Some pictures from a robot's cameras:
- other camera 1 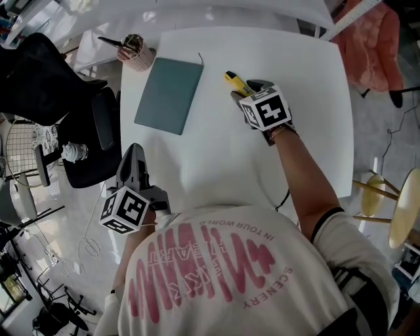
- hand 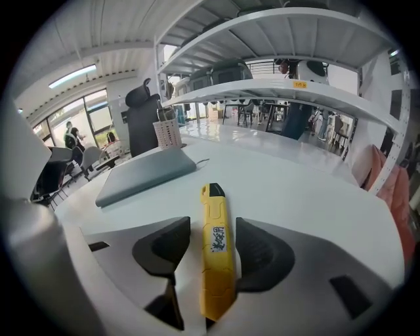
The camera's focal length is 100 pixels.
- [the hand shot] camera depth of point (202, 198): 12.3 centimetres.
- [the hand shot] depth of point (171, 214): 13.3 centimetres.
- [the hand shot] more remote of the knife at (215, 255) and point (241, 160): Point (241, 160).
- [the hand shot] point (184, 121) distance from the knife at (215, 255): 460.3 centimetres.
